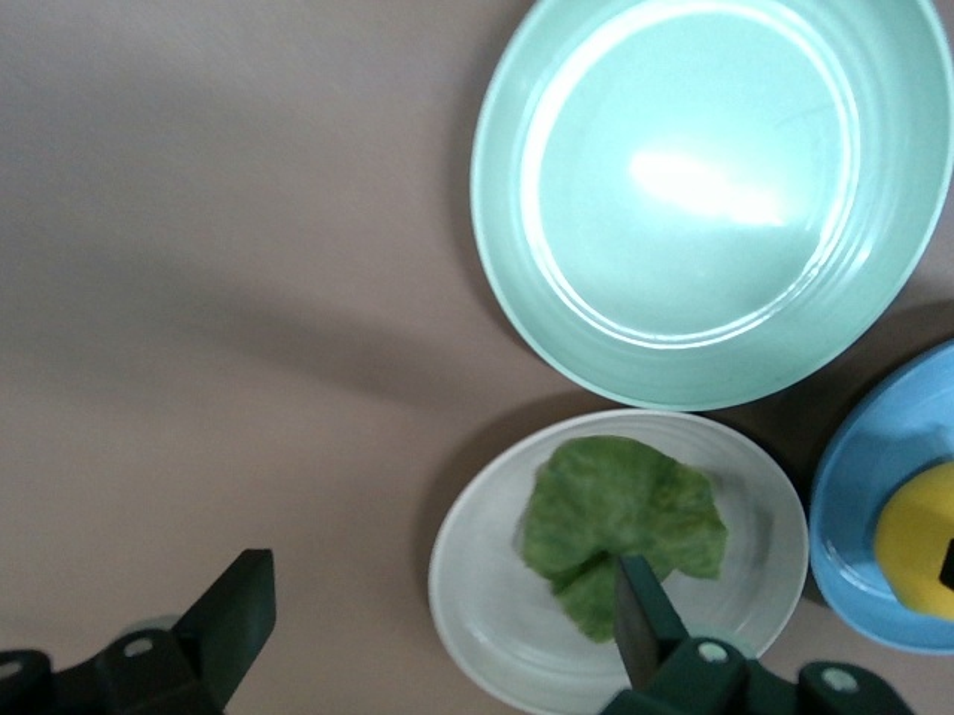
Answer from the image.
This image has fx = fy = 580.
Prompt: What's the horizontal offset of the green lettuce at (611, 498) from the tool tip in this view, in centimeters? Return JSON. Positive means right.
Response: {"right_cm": 7.4}

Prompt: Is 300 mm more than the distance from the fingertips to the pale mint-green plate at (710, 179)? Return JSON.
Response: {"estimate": true}

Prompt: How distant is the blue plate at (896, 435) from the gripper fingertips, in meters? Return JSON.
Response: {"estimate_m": 0.262}

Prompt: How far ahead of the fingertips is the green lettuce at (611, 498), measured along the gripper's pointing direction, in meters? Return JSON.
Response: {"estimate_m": 0.119}

